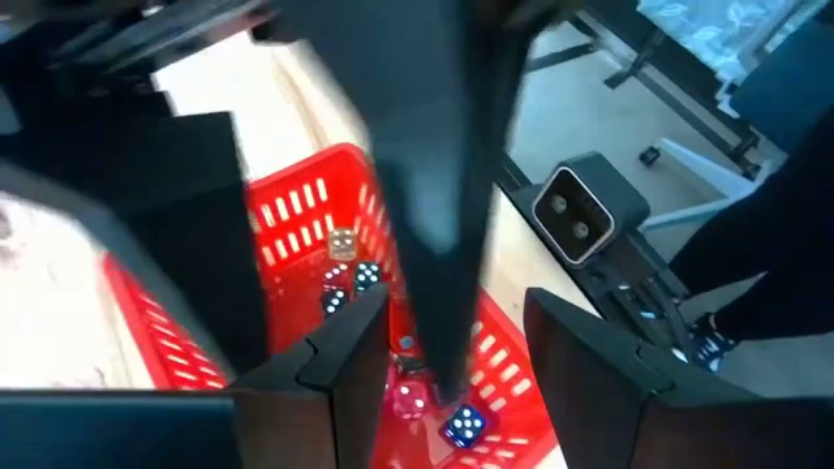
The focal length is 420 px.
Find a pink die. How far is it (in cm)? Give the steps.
Location: (409, 392)
Edge pixels: (408, 381), (408, 418)
Span in the image = 418 - 381 = 37 px
Real span ≈ 1.6 cm
Depth = focal length * real span / span in the image = 420 * 1.6 / 37 = 18.2 cm
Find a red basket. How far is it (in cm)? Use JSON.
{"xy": [317, 197], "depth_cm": 20.7}
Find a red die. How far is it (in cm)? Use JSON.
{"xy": [336, 275], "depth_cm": 21.0}
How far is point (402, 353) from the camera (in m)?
0.199
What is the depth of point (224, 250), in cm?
10.6
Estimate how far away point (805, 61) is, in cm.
95.4
